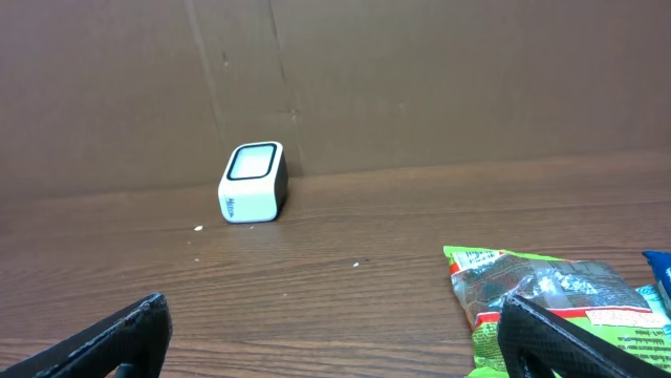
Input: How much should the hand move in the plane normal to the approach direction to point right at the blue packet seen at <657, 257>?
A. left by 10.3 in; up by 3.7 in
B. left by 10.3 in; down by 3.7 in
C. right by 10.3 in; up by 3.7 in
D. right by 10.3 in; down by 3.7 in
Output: D
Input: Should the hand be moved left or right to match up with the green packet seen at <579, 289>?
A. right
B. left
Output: A
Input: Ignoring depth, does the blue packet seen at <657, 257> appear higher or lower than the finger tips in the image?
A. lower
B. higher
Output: B
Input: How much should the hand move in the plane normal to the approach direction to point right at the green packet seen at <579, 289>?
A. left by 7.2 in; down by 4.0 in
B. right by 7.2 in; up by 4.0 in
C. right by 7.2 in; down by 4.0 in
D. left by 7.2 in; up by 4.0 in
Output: C
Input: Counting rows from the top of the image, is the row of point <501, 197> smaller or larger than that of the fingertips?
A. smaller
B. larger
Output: A
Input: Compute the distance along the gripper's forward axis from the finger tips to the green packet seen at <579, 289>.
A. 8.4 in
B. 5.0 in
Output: B
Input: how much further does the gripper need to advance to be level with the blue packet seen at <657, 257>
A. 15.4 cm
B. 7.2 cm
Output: A
